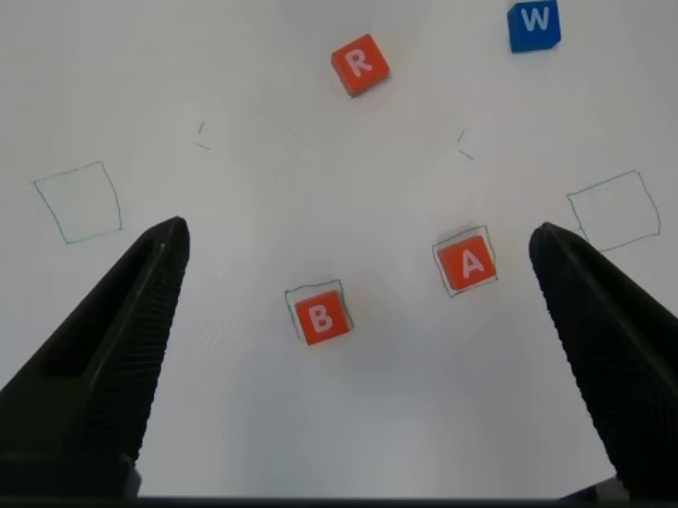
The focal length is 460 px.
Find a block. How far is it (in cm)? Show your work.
Position in the image: (359, 62)
Endpoints: (348, 44), (372, 87)
Size in the image = sqrt((372 - 348)^2 + (87 - 44)^2) = 49 px
Physical size: about 3.3 cm
Distance from the camera = focal length * physical size / size in the image = 460 * 3.3 / 49 = 31.0 cm
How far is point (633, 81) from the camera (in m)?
0.332
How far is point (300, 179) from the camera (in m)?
0.322
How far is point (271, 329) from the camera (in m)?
0.319
